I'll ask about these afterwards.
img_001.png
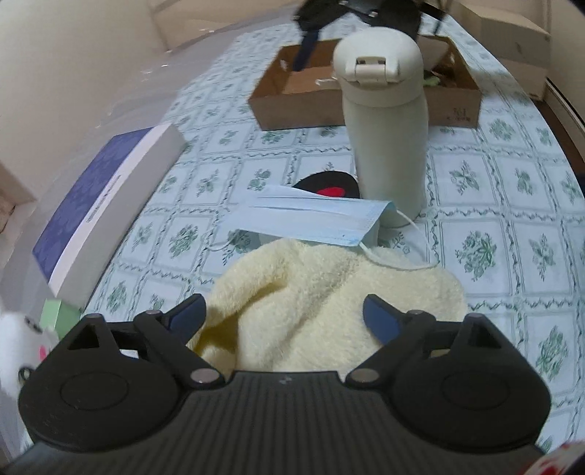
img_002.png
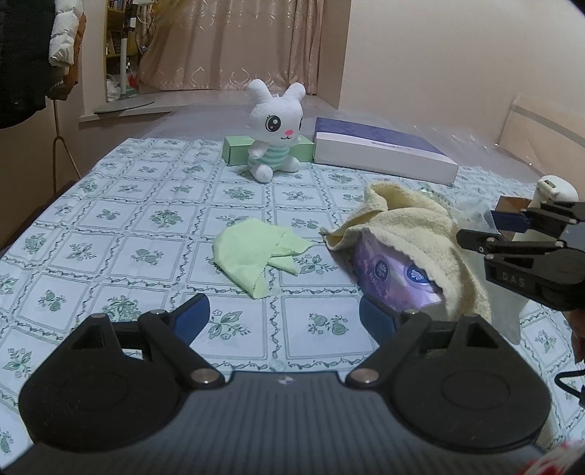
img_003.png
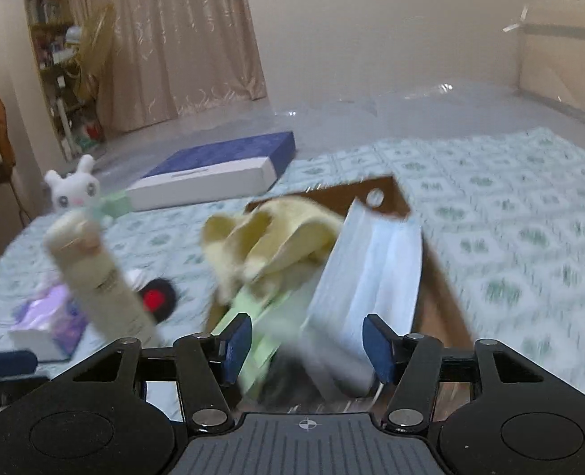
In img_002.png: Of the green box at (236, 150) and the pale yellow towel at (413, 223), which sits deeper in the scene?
Of the green box at (236, 150) and the pale yellow towel at (413, 223), the more remote from the camera is the green box.
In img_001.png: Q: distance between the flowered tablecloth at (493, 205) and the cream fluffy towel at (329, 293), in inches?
The distance separating the flowered tablecloth at (493, 205) and the cream fluffy towel at (329, 293) is roughly 8 inches.
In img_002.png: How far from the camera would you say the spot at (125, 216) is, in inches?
The camera sees the spot at (125, 216) at a depth of 14 inches.
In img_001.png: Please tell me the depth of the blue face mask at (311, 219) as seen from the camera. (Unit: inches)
Seen from the camera, the blue face mask at (311, 219) lies at a depth of 8 inches.
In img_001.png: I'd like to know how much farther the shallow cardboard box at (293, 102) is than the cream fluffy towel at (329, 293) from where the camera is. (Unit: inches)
Along the viewing axis, the shallow cardboard box at (293, 102) lies beyond the cream fluffy towel at (329, 293) by 8 inches.
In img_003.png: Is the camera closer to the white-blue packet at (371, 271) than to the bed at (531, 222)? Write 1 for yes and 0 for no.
1
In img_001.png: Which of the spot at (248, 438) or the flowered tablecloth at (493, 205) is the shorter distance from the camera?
Measured from the camera, the closer of the spot at (248, 438) and the flowered tablecloth at (493, 205) is the spot at (248, 438).
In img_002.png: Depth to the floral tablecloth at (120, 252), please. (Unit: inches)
Judging by eye, the floral tablecloth at (120, 252) is 11 inches from the camera.
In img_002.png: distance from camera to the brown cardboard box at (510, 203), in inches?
Judging by eye, the brown cardboard box at (510, 203) is 15 inches from the camera.
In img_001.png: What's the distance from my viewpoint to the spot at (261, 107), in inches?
In camera coordinates, the spot at (261, 107) has a depth of 15 inches.
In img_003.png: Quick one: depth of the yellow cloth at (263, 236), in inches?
The yellow cloth at (263, 236) sits 13 inches from the camera.
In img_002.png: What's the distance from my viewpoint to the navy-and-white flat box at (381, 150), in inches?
Measured from the camera, the navy-and-white flat box at (381, 150) is 22 inches away.
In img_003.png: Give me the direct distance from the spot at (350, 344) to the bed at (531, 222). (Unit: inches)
Going straight from the spot at (350, 344) to the bed at (531, 222) covers 14 inches.
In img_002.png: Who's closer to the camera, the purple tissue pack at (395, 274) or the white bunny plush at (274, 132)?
Of the purple tissue pack at (395, 274) and the white bunny plush at (274, 132), the camera is closer to the purple tissue pack.
